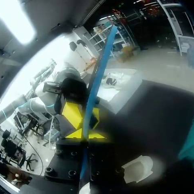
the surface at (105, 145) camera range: 8 centimeters
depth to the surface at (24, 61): 289 centimeters
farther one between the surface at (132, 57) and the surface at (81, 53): The surface at (81, 53)
